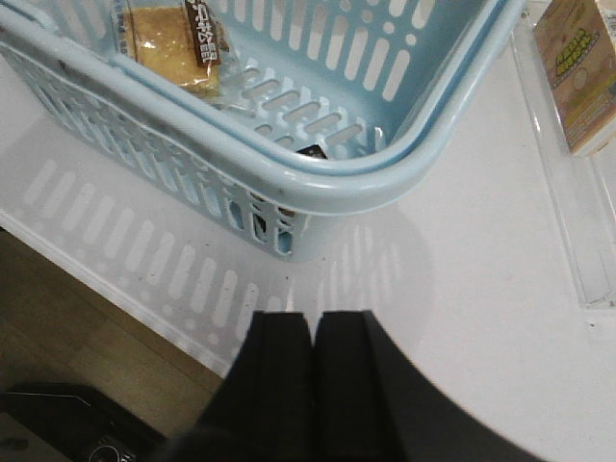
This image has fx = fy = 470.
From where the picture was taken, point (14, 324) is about one hundred twelve centimetres away.
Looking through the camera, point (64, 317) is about one hundred fourteen centimetres away.
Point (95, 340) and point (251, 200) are one hundred one centimetres apart.
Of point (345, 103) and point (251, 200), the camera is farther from point (345, 103).
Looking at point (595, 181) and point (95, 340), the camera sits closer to point (595, 181).
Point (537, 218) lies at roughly forty-one centimetres from the camera.
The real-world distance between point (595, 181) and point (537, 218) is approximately seven centimetres.
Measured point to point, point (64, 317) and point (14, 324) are eleven centimetres apart.
